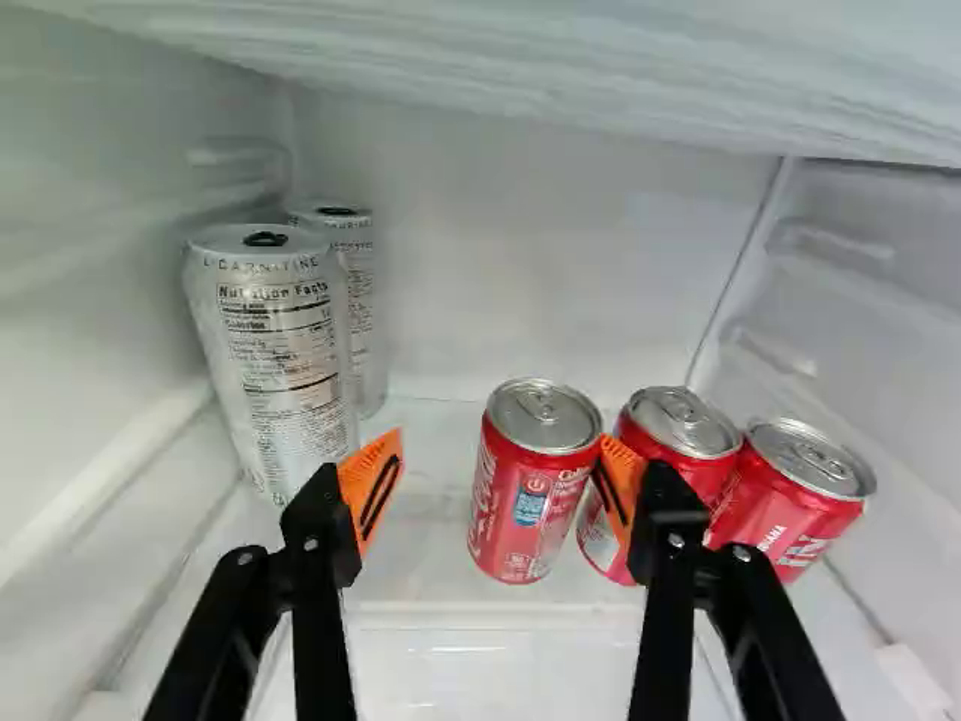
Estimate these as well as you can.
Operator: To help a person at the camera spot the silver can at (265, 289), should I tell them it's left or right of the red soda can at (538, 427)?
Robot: left
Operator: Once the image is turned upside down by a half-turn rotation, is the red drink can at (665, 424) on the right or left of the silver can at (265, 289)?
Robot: left
